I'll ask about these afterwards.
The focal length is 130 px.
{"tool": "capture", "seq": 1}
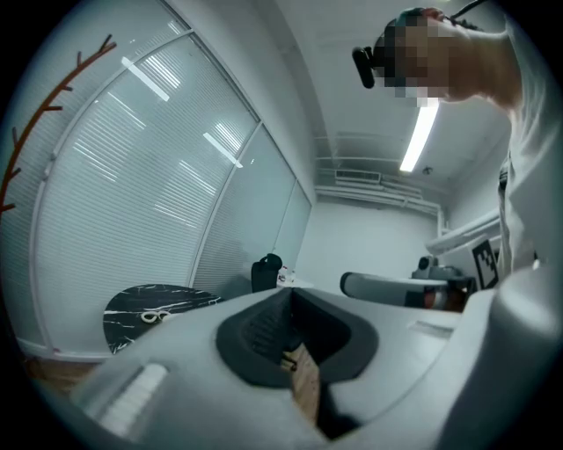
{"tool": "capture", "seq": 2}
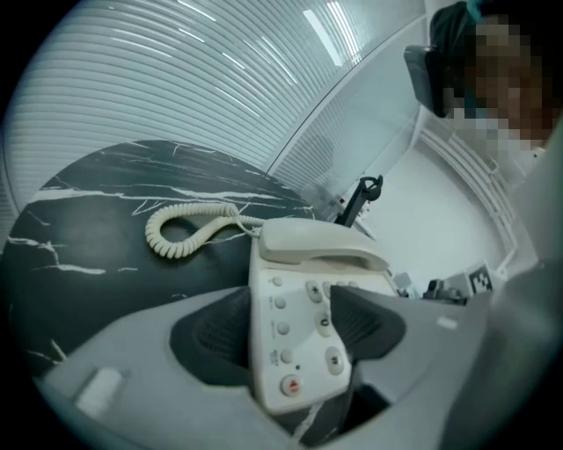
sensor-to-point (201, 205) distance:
0.5 feet
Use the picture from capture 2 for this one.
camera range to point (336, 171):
3.1 feet
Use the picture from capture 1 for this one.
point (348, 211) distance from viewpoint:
8.9 feet
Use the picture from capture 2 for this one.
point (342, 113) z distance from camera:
1.9 feet
